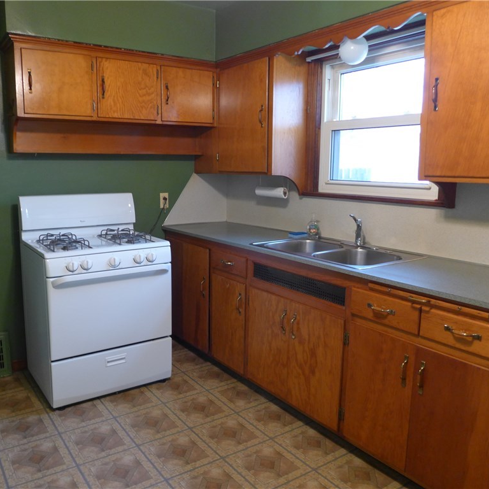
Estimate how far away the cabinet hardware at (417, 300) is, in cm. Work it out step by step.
Endpoints: (407, 297), (429, 302)
Physical size ~ 8.5 cm
Apparent size = sqrt((429 - 407)**2 + (302 - 297)**2) = 23 px
Focal length ~ 450 px
Depth = focal length * physical size / apparent size = 450 * 8.5 / 23 = 166.3 cm
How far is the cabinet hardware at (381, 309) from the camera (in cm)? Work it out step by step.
Endpoints: (366, 305), (395, 314)
Physical size ~ 12.6 cm
Apparent size = sqrt((395 - 366)**2 + (314 - 305)**2) = 30 px
Depth = focal length * physical size / apparent size = 450 * 12.6 / 30 = 189.0 cm
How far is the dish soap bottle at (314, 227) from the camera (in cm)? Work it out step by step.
Endpoints: (314, 214), (314, 238)
Physical size ~ 15.8 cm
Apparent size = 238 - 214 = 24 px
Depth = focal length * physical size / apparent size = 450 * 15.8 / 24 = 296.2 cm
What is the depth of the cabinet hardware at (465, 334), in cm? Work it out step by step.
Endpoints: (443, 328), (481, 339)
Physical size ~ 14.3 cm
Apparent size = sqrt((481 - 443)**2 + (339 - 328)**2) = 40 px
Depth = focal length * physical size / apparent size = 450 * 14.3 / 40 = 160.9 cm
